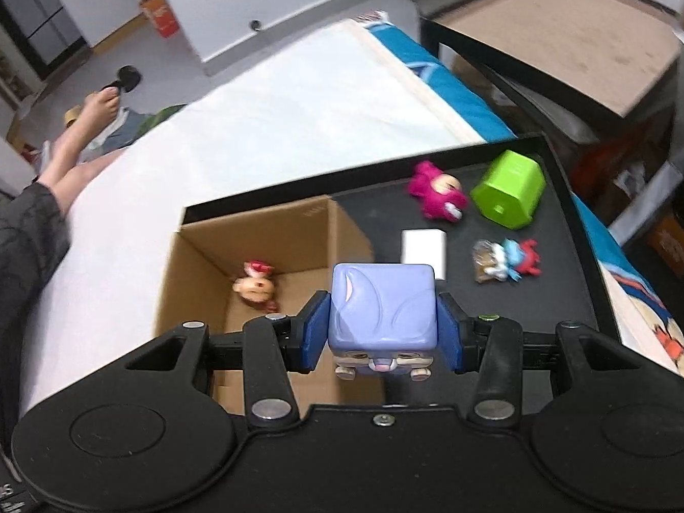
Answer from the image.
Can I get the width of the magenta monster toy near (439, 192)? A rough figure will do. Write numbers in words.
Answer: six centimetres
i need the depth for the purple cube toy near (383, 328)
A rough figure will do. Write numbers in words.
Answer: twelve centimetres
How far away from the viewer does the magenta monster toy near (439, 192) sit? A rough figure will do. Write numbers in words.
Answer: thirty-four centimetres
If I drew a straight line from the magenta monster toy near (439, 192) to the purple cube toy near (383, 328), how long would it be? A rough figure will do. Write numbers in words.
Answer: twenty-three centimetres
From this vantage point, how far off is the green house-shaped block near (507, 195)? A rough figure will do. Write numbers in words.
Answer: thirty-one centimetres
